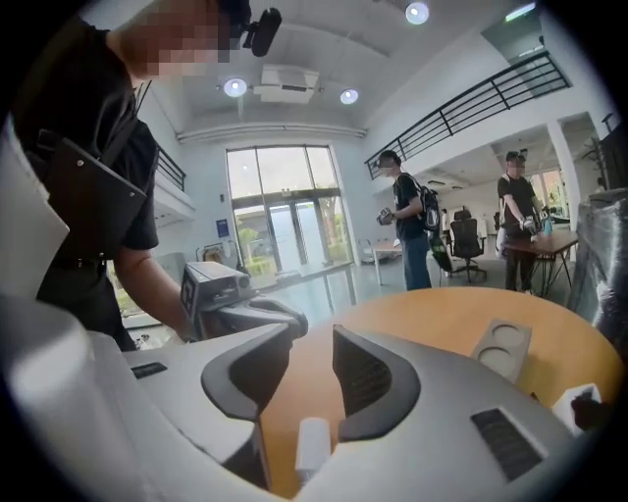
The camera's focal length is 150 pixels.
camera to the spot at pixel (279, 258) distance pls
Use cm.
Approx. 476.8 cm
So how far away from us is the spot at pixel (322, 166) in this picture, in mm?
Approx. 5294 mm
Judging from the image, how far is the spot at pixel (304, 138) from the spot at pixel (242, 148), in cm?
Approx. 226.1 cm
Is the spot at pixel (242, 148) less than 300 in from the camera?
Yes
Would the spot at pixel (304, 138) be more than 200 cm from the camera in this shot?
Yes
